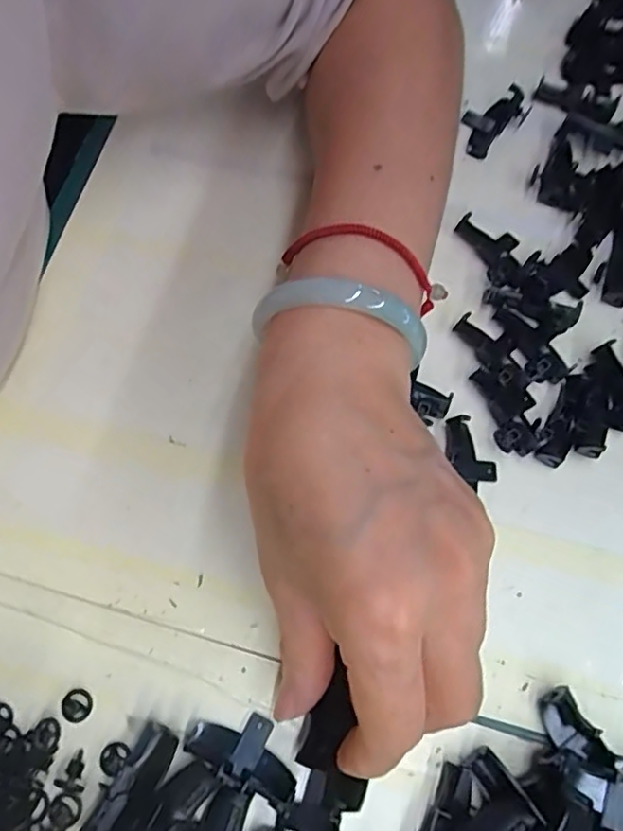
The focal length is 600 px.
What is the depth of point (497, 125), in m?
0.302
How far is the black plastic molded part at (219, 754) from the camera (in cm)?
21.3
